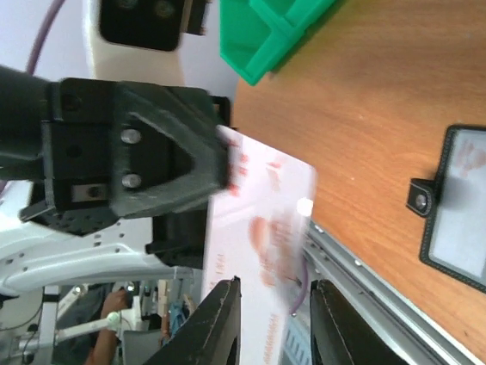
1. Suppose a camera move to centre the card holder at pixel (x=484, y=207) is too small. Which side of centre will the card holder at pixel (x=484, y=207) still be on, left or right?
right
2. For the card holder at pixel (x=484, y=207) to be kept by the crop, which half of the frame should be trimmed off, right or left?
left
